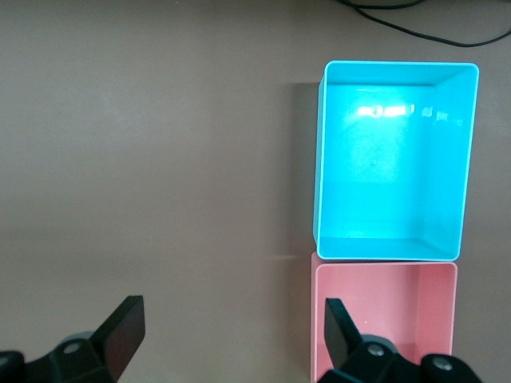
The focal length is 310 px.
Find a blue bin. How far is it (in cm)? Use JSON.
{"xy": [396, 120], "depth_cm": 58.8}
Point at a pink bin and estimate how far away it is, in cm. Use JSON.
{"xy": [400, 302], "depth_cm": 62.9}
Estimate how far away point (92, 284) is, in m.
0.632
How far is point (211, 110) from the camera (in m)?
0.588
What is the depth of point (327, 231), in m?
0.615
